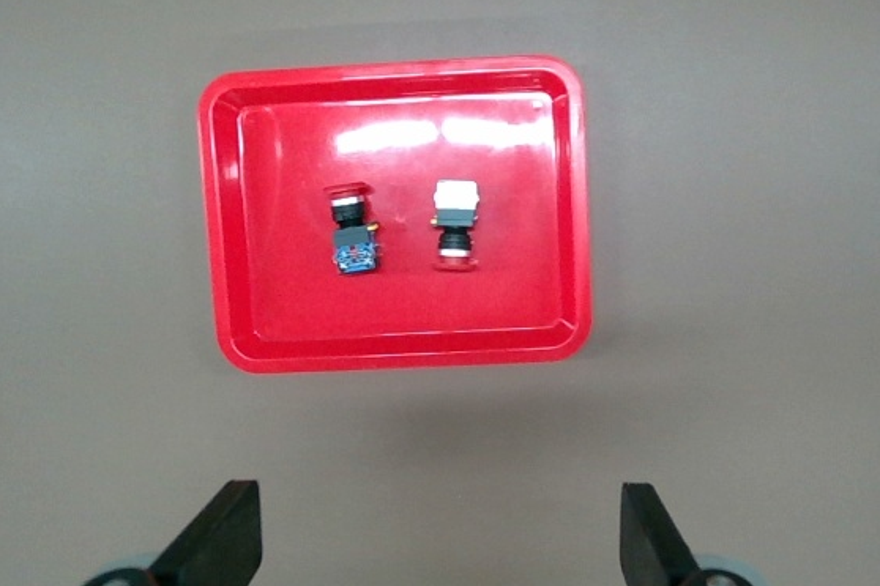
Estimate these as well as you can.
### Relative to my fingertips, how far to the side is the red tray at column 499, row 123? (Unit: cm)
right by 2.5 cm

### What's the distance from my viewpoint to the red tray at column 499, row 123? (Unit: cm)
54.5 cm

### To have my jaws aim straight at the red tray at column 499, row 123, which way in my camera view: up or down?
up

